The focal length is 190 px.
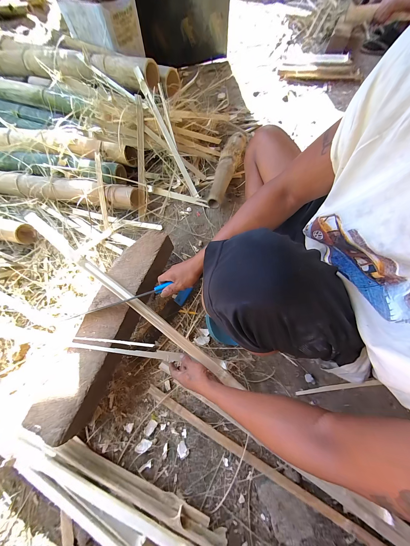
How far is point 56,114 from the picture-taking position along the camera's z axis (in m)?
0.971

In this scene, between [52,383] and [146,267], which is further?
[52,383]

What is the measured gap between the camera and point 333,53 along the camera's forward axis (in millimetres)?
1386

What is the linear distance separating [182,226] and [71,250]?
40.0 cm

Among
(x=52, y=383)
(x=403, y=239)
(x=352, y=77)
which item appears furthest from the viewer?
(x=352, y=77)

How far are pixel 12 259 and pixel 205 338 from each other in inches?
32.20

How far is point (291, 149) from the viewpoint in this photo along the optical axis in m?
0.532

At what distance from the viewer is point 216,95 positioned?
1198mm

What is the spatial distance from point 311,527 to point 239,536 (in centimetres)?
18.1

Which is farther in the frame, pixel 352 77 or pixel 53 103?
pixel 352 77

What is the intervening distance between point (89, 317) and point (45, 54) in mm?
1325

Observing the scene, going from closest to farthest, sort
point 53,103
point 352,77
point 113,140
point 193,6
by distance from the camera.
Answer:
point 113,140, point 53,103, point 193,6, point 352,77

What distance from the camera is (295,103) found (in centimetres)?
119.8

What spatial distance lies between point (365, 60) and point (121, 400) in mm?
2560

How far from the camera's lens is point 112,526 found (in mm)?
434

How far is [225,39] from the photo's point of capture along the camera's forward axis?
139.7 centimetres

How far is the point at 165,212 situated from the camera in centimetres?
84.2

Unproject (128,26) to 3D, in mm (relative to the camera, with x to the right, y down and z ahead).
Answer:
(-381, -1231, 967)

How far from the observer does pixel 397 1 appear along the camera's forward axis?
1252 millimetres

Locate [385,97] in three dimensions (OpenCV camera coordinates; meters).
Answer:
(0.172, -0.168, 0.185)

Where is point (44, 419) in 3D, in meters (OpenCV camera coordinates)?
(-0.371, 0.339, 0.450)

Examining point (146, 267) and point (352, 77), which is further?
point (352, 77)

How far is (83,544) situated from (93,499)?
14.2 cm
